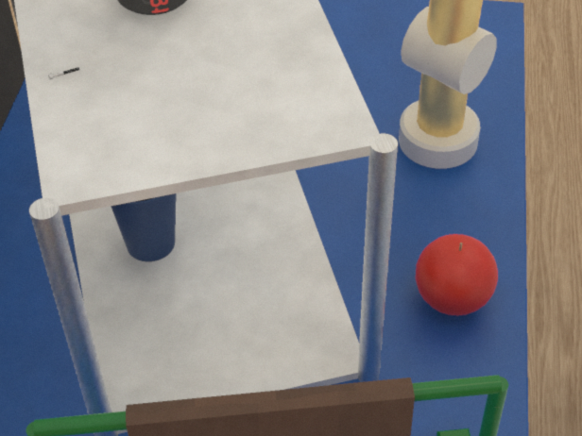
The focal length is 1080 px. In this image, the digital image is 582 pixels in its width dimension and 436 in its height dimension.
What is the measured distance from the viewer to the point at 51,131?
83.5 centimetres

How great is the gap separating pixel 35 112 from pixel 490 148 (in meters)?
0.601

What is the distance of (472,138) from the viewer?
1.229 m

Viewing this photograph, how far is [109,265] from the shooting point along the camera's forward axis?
1.140 metres

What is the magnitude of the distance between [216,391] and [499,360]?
0.916 feet

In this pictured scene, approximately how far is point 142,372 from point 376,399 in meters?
0.335

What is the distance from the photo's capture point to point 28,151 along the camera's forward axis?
1.273 metres

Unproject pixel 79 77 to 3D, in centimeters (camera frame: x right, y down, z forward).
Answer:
(-17.1, -11.4, 87.7)

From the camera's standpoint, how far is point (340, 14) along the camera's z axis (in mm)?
1441

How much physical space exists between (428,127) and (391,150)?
1.380 ft

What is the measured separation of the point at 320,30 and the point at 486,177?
0.392m

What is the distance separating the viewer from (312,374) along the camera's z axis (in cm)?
104.4

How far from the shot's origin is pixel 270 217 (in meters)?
1.182

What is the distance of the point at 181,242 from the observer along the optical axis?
3.808 ft

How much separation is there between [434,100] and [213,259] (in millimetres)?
300

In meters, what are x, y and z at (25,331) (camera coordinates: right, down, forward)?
(-0.269, 0.115, 1.097)

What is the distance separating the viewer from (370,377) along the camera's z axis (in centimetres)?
103.6

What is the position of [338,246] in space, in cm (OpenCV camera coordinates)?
(5.2, 3.1, 116.6)
